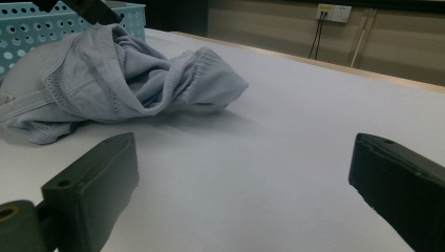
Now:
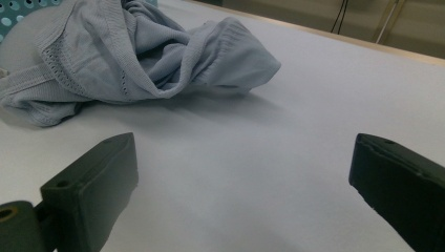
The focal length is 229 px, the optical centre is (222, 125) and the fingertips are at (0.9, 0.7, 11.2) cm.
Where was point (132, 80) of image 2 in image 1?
[122, 100]
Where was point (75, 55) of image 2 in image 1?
[72, 81]
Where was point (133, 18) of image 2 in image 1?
[123, 50]
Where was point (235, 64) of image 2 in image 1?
[209, 85]
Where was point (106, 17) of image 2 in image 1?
[100, 50]
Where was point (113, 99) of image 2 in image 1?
[105, 118]
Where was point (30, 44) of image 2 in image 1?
[34, 73]
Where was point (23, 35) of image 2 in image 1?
[28, 66]
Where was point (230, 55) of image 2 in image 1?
[204, 77]
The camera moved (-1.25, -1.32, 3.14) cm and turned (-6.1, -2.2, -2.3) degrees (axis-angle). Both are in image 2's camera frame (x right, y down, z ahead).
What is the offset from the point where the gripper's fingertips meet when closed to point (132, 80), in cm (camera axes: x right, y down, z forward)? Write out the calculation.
Same point in image 1: (122, 100)
Lens distortion: small
Without the rotation = (122, 100) rotated by (6.1, 2.2, 2.3) degrees = (132, 72)
Shift in y = 72 - 80 = -8 px, too small to triangulate
Estimated depth ≈ 18.3 cm
Right of the camera = (x - centre x) * depth / focal length = (132 - 222) * 18.3 / 229 = -7.2 cm
Down from the camera = (y - centre y) * depth / focal length = (80 - 125) * 18.3 / 229 = -3.6 cm
From the fingertips = (right, down, depth) - fingertips = (-7.2, -3.6, 18.3) - (0.9, 0.7, 11.2) = (-8.1, -4.3, 7.1) cm
If I closed now, would that point be between the fingertips? no
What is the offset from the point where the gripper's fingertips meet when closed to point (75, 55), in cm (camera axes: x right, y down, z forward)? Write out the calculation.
Same point in image 1: (72, 81)
Lens distortion: small
Without the rotation = (72, 81) rotated by (6.1, 2.2, 2.3) degrees = (83, 51)
Shift in x = 83 - 75 = 8 px, too small to triangulate
Estimated depth ≈ 17.4 cm
Right of the camera ≈ -11.3 cm
Down from the camera ≈ -5.4 cm
From the fingertips = (right, down, depth) - fingertips = (-11.3, -5.4, 17.4) - (0.9, 0.7, 11.2) = (-12.2, -6.1, 6.2) cm
If I closed now, would that point be between the fingertips? no
